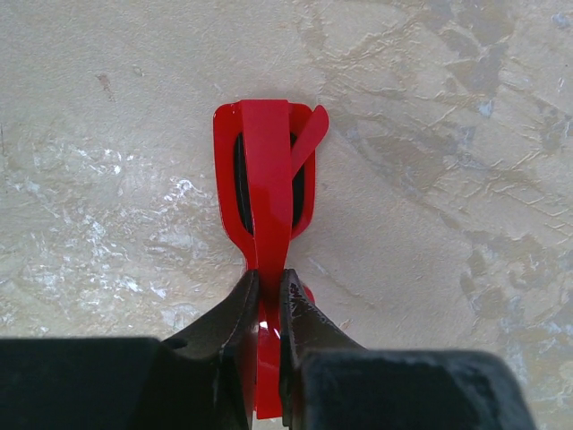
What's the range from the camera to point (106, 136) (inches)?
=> Approx. 6.0 inches
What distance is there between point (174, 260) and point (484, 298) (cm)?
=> Approx. 16.4 centimetres
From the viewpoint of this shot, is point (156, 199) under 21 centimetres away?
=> Yes
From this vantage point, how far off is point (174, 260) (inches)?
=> Approx. 6.5 inches
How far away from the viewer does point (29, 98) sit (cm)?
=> Approx. 14.5 centimetres
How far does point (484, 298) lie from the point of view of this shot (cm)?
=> Approx. 18.7 centimetres
